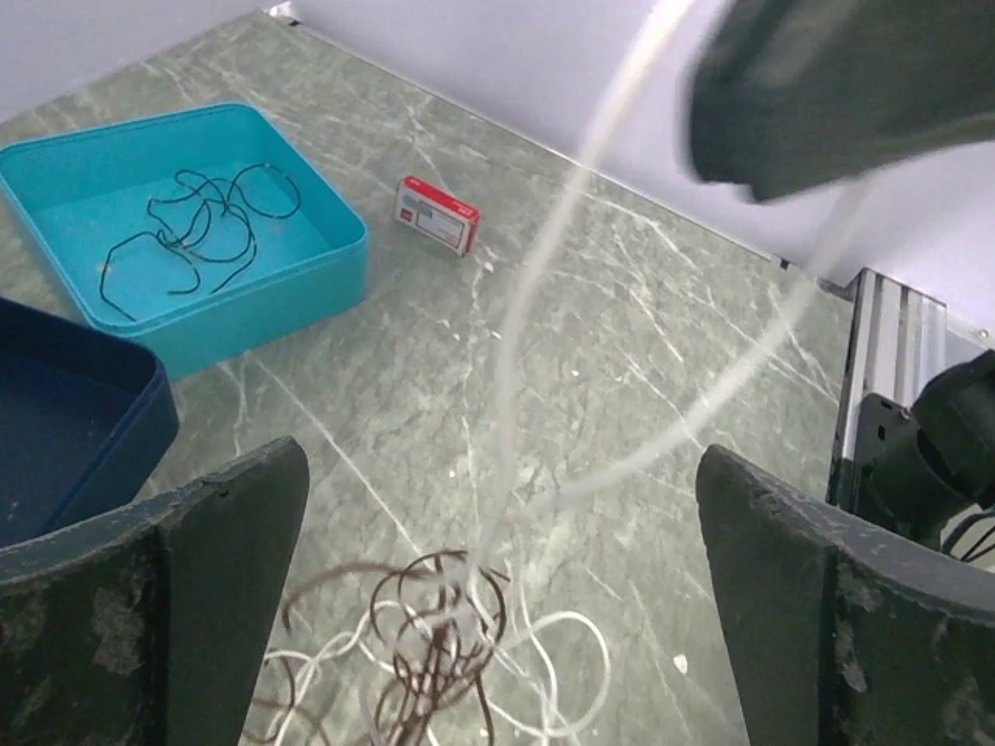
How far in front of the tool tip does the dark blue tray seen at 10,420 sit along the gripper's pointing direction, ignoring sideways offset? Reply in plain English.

Estimated 5.5 in.

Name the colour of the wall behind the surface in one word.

White

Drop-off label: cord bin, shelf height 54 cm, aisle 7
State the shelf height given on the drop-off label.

54 cm

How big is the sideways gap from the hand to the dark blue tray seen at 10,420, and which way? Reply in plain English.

For the dark blue tray seen at 10,420: 11.5 in left.

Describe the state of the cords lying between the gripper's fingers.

They are tangled together in a loose heap.

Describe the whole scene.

A gripper hovers over a green-grey marbled surface with a tangle of brown and white cords between its fingers. To the left are a teal tray holding a dark cord and a dark blue tray, with a small red and white box nearby. A blurry dark object at the upper right has white cord stretching down from it, and a pale wall runs along the back.

